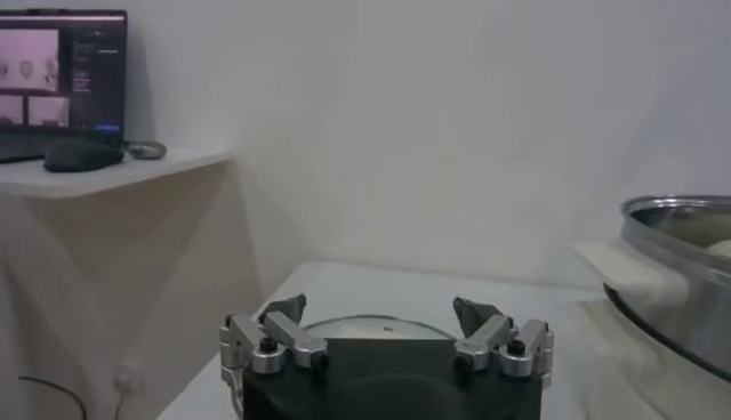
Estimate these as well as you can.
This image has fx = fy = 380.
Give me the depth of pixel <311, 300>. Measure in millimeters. Approximately 582 mm
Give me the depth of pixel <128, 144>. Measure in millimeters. Approximately 625 mm
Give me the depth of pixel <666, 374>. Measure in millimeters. Approximately 252 mm
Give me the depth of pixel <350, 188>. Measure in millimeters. Approximately 698 mm
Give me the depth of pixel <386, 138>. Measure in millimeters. Approximately 664 mm
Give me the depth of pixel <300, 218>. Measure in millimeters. Approximately 733 mm
